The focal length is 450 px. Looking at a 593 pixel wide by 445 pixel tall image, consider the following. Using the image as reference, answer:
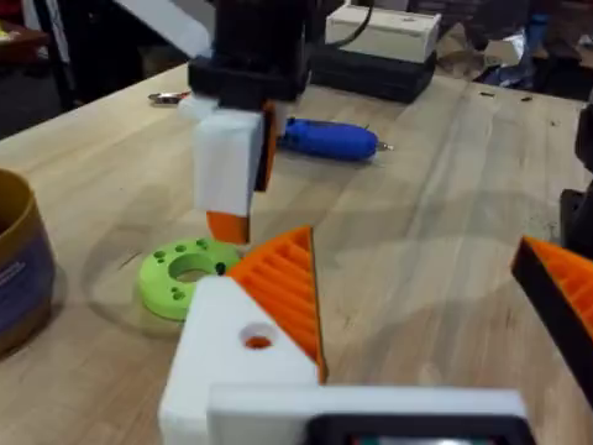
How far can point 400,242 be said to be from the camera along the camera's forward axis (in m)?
0.463

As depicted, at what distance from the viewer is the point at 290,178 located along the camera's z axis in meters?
0.564

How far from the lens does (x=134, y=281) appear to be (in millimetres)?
407

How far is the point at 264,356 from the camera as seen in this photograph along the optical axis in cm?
12.6

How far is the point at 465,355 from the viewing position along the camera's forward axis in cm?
35.1

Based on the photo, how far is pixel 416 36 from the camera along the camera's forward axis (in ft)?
2.475

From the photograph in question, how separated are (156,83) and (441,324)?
2.200 feet

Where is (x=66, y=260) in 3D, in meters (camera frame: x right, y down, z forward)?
(-0.214, 0.035, 0.427)

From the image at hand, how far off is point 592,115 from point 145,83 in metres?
0.698

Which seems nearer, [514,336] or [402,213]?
[514,336]

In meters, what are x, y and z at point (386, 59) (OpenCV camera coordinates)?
(0.158, -0.286, 0.791)

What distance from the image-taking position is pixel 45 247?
344mm

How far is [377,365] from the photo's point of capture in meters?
0.341

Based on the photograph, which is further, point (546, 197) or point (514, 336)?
point (546, 197)

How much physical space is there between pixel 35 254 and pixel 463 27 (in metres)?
1.743

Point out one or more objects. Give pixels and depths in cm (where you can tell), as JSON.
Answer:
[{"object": "screwdriver", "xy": [334, 140], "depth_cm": 58.3}, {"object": "ring", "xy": [187, 275]}]

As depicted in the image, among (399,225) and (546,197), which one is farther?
(546,197)

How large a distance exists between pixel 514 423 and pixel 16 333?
34.7 centimetres
